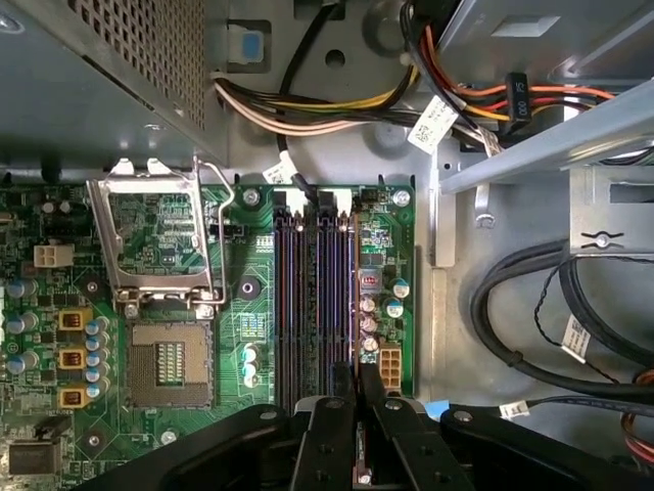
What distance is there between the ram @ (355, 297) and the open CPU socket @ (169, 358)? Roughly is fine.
about 9 centimeters
